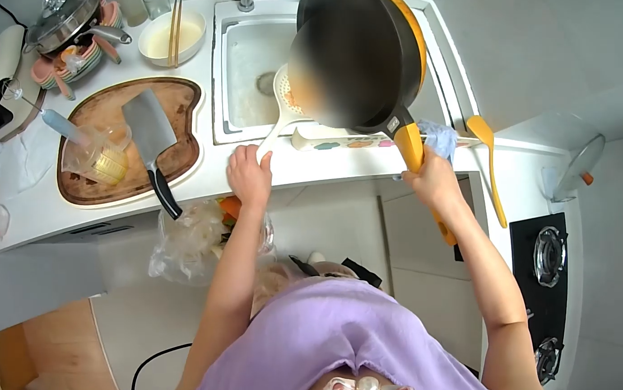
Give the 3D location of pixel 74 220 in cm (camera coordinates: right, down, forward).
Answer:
(-54.8, 2.6, 46.8)

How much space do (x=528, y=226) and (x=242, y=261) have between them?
2.954 ft

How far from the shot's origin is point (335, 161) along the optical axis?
58.8cm

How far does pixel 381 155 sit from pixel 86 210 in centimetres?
66.5

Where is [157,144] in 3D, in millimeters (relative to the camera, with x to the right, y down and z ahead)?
(-340, -126, 547)

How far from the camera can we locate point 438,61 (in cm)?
71.0

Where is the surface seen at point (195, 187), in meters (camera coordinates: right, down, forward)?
(-0.224, -0.020, 0.510)

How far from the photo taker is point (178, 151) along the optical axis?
1.639 feet

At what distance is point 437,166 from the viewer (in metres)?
0.367

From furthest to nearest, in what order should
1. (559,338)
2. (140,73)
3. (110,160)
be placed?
(559,338) → (140,73) → (110,160)

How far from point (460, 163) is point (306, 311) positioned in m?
0.612

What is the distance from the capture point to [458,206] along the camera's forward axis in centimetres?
34.3

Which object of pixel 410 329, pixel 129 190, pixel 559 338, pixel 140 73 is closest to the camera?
pixel 410 329

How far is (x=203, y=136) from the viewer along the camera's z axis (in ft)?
1.756

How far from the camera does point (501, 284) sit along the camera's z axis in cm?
30.9

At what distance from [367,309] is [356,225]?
112.2cm

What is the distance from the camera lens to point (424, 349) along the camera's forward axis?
228mm

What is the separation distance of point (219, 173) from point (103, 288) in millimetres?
1150

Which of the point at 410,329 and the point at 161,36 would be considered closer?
the point at 410,329

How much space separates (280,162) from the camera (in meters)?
0.563

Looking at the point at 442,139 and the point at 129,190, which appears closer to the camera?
the point at 129,190

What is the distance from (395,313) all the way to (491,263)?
161 mm

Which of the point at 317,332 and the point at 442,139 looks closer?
the point at 317,332
